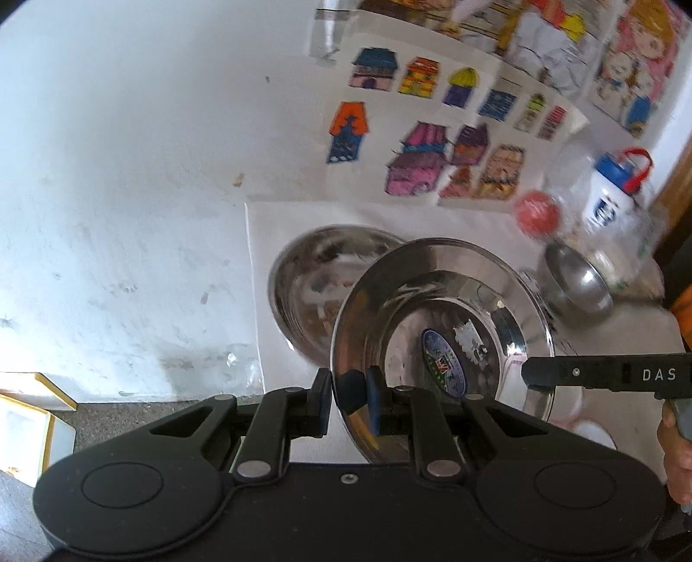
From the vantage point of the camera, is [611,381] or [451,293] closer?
[611,381]

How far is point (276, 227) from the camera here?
0.340 m

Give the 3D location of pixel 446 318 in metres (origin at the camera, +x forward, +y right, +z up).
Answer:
(0.195, 0.060, -0.013)

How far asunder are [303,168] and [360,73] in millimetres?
127

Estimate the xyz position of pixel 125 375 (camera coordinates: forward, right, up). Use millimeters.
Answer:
(604, -520, -180)

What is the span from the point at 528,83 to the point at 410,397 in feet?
1.369

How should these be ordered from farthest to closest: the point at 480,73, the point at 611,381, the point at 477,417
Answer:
the point at 480,73 > the point at 611,381 > the point at 477,417

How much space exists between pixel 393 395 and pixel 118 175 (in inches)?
14.33

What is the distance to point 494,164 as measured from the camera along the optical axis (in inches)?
15.66

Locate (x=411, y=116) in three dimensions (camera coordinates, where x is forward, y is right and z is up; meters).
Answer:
(0.320, 0.070, 0.205)

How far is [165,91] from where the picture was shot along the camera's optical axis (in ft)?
0.745

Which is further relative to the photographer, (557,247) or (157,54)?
(557,247)

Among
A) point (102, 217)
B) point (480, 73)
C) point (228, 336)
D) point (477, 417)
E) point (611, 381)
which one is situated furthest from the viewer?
point (228, 336)

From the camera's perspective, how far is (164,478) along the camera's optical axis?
5.1cm

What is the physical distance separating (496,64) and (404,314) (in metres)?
0.324

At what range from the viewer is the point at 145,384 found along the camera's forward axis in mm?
658

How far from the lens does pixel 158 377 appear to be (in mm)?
643

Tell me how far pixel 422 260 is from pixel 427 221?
9.43 inches

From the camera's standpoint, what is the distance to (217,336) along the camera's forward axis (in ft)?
1.862

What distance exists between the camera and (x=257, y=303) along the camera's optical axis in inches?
10.97

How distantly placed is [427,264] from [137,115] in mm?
310

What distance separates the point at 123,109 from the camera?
0.222 meters
